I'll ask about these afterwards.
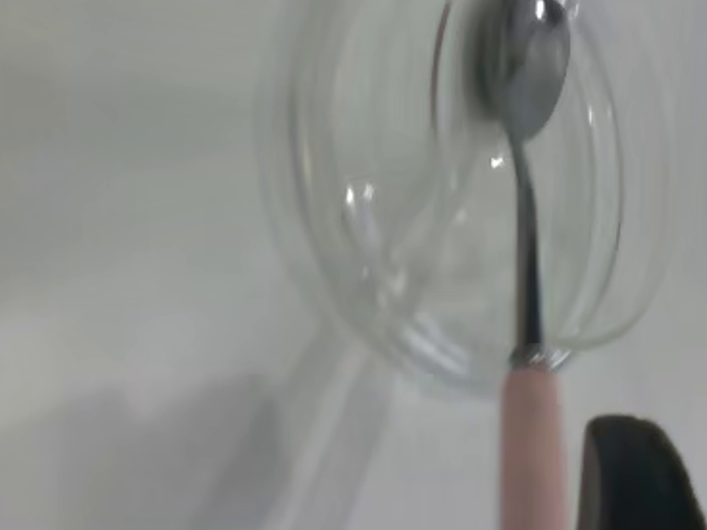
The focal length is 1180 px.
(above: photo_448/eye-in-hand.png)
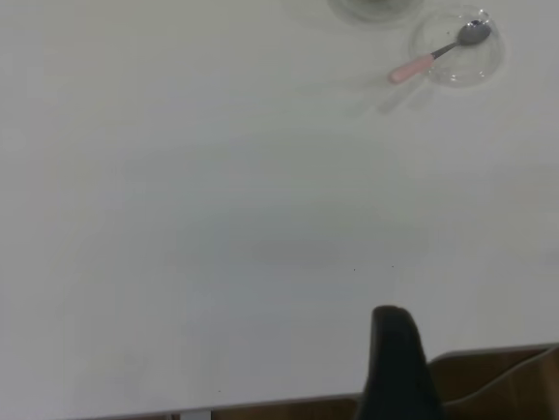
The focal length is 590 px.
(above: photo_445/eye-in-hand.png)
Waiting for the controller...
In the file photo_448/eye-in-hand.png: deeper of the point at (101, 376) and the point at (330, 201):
point at (330, 201)
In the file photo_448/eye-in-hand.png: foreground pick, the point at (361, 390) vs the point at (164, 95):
point at (164, 95)
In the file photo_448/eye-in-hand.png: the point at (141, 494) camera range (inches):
6.7
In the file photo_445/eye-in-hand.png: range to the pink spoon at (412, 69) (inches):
22.2
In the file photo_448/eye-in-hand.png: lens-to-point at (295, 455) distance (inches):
7.5
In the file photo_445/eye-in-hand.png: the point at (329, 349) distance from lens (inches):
18.1
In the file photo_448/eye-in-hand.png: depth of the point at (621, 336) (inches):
10.3
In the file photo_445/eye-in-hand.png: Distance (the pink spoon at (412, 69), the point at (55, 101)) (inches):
13.4
